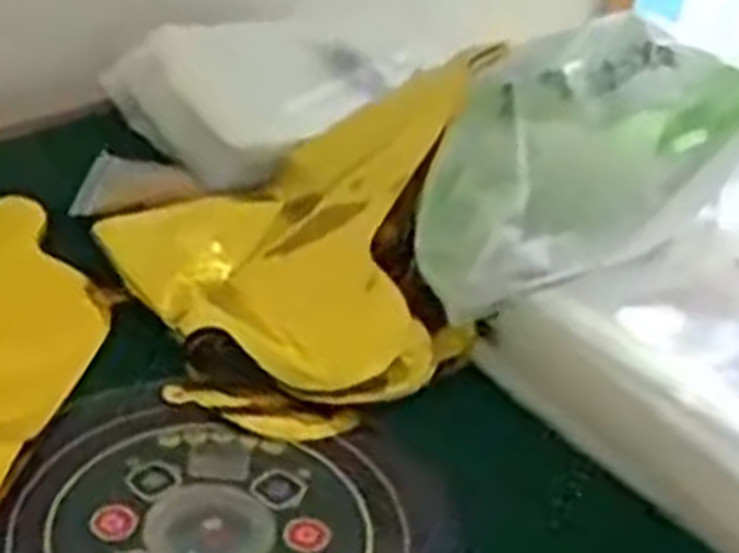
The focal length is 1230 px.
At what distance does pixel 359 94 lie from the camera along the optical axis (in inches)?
36.71

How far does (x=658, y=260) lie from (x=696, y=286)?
0.027m

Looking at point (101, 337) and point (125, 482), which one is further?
point (101, 337)

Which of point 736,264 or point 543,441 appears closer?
point 543,441

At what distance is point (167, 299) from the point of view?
2.394 ft

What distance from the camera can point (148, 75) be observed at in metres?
0.958

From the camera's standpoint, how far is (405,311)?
2.340 ft

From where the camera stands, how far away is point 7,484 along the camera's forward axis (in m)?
0.593

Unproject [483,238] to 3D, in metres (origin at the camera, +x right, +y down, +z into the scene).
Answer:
(0.064, -0.021, 0.707)

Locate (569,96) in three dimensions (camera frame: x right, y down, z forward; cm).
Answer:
(12.2, -11.0, 76.9)

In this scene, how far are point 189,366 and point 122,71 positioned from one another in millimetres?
393

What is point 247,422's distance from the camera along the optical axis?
65.9 cm

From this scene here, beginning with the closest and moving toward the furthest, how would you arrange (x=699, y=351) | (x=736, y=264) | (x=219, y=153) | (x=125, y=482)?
(x=125, y=482) < (x=699, y=351) < (x=736, y=264) < (x=219, y=153)

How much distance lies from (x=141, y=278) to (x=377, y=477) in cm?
21.0

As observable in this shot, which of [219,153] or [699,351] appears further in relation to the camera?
[219,153]

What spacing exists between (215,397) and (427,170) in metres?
0.181

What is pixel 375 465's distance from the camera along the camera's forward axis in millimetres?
648

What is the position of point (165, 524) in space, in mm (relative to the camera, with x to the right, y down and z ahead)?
(-101, 122, 594)

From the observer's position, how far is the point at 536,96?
0.774m

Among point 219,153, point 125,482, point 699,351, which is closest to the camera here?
point 125,482

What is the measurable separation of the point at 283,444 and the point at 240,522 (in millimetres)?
61

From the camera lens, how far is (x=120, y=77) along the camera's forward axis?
1.006 meters

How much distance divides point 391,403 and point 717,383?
0.564 ft
